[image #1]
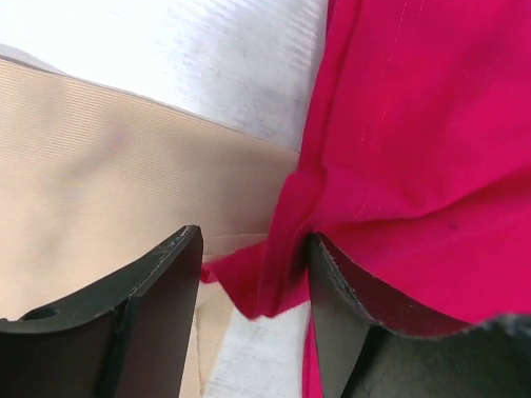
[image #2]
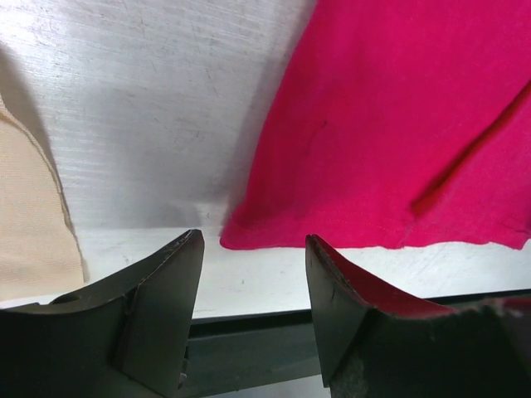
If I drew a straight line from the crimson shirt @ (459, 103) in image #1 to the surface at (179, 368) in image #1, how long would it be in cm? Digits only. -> 13.6
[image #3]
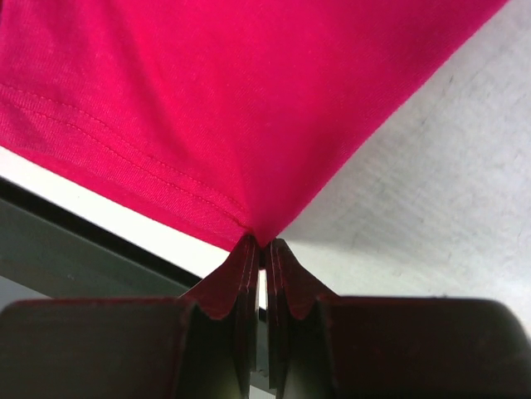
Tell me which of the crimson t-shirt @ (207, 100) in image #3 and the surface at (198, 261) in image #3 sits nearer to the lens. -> crimson t-shirt @ (207, 100) in image #3
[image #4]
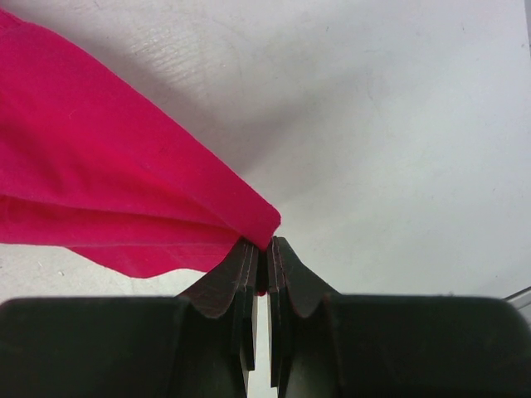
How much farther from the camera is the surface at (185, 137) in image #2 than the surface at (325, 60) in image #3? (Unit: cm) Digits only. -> 3.0
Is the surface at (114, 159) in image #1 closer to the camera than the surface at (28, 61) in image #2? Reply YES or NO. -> NO.
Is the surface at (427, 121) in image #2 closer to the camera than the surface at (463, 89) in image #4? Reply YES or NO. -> YES.
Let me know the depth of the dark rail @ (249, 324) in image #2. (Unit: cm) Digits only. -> 25.1
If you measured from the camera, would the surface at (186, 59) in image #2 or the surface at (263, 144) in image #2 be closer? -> surface at (186, 59) in image #2
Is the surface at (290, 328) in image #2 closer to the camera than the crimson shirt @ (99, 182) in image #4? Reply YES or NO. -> NO.
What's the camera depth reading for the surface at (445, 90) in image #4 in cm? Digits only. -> 24.7
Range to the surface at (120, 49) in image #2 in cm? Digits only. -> 9.6
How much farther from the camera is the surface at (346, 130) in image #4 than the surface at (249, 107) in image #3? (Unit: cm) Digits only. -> 14.0
